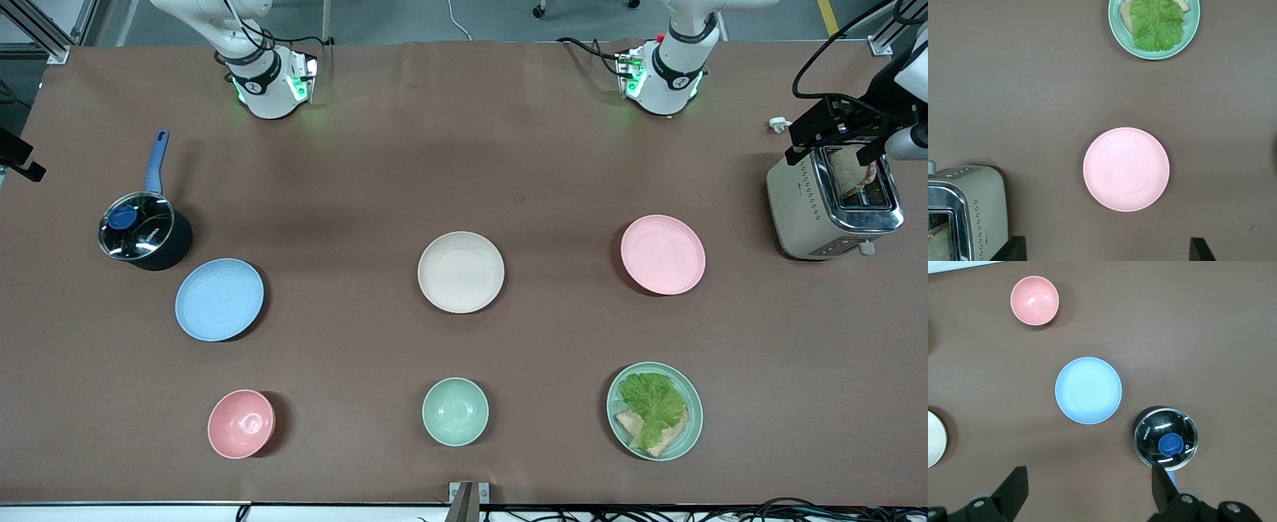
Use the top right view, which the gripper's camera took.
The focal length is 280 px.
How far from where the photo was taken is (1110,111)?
26.00 inches

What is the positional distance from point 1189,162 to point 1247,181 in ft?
0.500

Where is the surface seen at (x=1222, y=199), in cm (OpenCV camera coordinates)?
(29.6, 16.9, 65.2)

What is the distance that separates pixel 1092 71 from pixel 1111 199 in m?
0.304

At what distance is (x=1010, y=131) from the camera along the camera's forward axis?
679 mm

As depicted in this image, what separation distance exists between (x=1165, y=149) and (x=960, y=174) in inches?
17.69

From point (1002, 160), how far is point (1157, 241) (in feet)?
1.406

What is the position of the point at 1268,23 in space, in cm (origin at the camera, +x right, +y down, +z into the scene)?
(37.9, -24.7, 62.0)

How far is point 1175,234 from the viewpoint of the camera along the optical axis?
2.184 feet

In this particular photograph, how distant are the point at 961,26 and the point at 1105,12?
32.8 cm

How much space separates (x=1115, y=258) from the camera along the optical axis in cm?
68.1

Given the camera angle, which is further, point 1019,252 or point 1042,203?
point 1042,203

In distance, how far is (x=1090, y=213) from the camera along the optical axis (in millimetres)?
679

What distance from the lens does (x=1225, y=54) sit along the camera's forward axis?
631 millimetres

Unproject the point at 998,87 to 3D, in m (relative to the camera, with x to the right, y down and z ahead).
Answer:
(-0.240, -0.099, 0.674)

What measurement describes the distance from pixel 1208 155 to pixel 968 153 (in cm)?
57.8

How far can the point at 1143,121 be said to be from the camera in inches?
25.83

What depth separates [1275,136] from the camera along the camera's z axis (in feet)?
2.077

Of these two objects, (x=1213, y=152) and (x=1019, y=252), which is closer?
(x=1019, y=252)

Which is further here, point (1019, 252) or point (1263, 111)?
point (1263, 111)

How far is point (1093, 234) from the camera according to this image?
26.83 inches
